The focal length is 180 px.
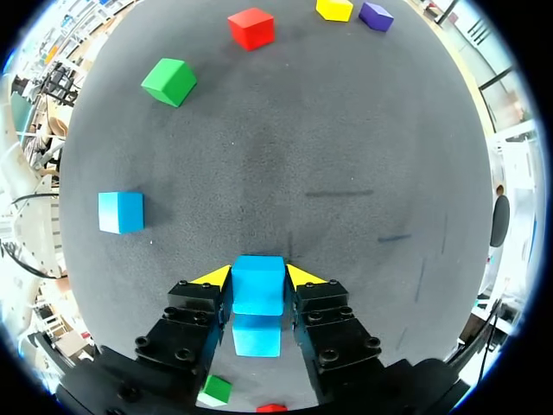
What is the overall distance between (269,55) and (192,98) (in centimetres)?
7.6

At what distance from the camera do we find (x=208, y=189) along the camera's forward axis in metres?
0.124

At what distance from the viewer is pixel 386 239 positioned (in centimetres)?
11.5

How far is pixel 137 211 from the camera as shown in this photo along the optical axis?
4.69 inches

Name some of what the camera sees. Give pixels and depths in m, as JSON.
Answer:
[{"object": "blue cube", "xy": [257, 284], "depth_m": 0.089}]

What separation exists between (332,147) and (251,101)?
0.068m

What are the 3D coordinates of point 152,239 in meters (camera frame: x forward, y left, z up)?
(0.126, 0.091, -0.031)

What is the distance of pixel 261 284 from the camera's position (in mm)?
88

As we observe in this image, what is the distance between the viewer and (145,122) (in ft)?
0.419

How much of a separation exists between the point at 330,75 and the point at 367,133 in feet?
0.190

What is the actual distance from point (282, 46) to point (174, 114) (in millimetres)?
114

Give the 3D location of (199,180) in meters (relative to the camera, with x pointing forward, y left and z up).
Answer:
(0.124, 0.047, 0.015)

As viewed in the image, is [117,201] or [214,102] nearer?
[117,201]

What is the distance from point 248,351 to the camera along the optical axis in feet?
0.300

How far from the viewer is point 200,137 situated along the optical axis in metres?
0.124

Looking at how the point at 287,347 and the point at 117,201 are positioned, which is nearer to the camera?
the point at 117,201

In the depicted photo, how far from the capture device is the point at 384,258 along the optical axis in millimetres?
115
